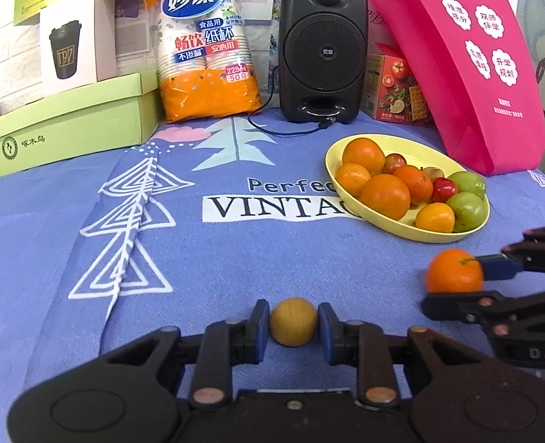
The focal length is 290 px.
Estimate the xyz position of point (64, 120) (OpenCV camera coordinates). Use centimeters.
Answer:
(-27.4, -13.5, 29.9)

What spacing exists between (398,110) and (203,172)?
330 mm

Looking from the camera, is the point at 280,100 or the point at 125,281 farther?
the point at 280,100

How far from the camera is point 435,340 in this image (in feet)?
0.27

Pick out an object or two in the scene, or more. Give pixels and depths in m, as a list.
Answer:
- green box (73, 124): 0.305 m
- pink bag (468, 68): 0.311 m
- black speaker (323, 49): 0.351 m
- small brownish-yellow fruit (293, 322): 0.138 m
- cracker box (397, 88): 0.405 m

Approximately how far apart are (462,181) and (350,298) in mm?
188

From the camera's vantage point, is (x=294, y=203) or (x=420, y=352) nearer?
(x=420, y=352)

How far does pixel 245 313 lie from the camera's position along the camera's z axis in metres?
0.17

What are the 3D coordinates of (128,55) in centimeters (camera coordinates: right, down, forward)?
(-24.9, -28.4, 40.0)

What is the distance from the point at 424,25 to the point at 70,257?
19.67 inches

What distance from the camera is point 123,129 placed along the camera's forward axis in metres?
0.33

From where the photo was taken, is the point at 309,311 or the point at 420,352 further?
the point at 309,311

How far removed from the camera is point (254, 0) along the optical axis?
1.290ft

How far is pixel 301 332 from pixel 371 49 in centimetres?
47.3

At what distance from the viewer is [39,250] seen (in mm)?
192

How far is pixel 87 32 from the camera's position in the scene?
0.28 metres

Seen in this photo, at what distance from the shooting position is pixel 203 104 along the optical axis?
0.39m

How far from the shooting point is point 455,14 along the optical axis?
329 millimetres
